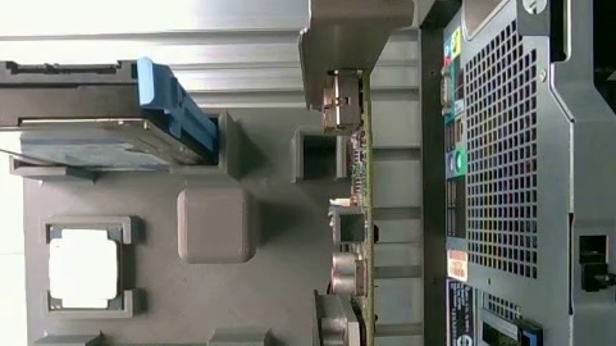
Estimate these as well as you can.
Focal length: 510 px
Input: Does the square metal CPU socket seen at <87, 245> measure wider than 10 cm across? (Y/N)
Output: N.
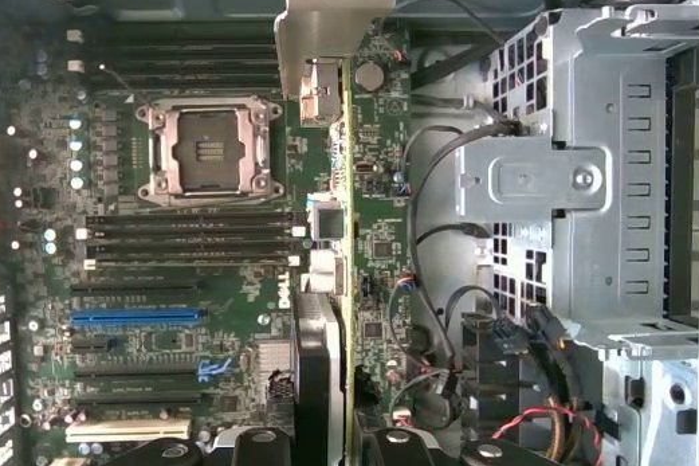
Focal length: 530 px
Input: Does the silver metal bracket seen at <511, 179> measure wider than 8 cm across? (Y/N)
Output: N.
